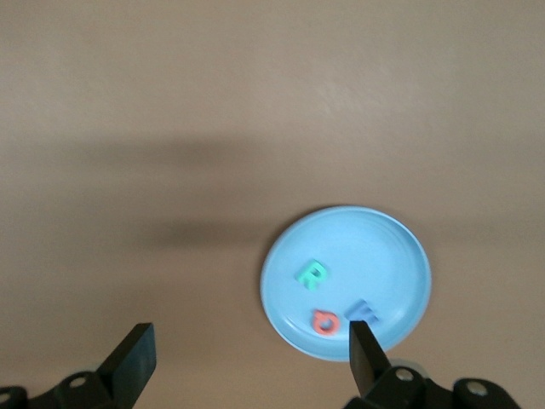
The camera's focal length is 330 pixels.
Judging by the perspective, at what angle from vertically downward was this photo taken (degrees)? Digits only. 14
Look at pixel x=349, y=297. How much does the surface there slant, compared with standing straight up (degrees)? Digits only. 88
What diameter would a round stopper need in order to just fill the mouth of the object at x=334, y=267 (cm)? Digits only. 18.8
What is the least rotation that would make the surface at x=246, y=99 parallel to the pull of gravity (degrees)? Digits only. 90
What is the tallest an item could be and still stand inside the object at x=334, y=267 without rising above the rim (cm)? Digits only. 2.1
